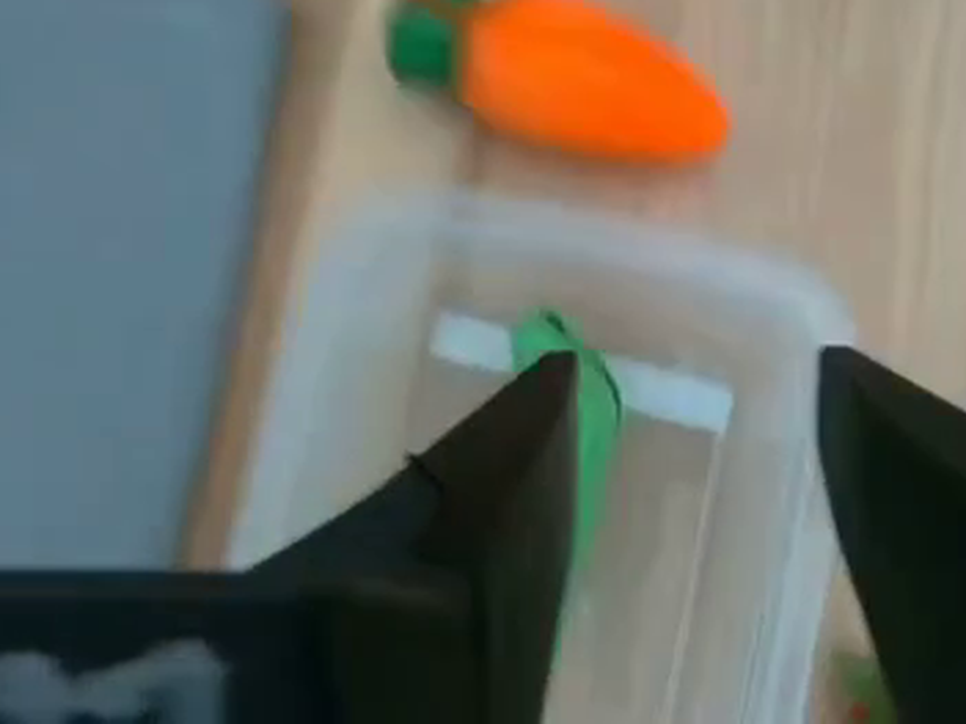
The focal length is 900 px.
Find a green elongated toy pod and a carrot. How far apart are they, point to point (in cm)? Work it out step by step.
Green elongated toy pod: at (546, 323), depth ≈ 23.1 cm
Carrot: at (571, 81), depth ≈ 22.0 cm
Offset in the image plane ≈ 6.1 cm
Depth offset = 23.1 - 22.0 = 1.1 cm
Straight-line distance = sqrt(offset in the image plane^2 + depth offset^2) = sqrt(6.1^2 + 1.1^2) = 6.2 cm
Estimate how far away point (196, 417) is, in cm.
24.1
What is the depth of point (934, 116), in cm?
25.1
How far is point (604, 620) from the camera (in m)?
0.238
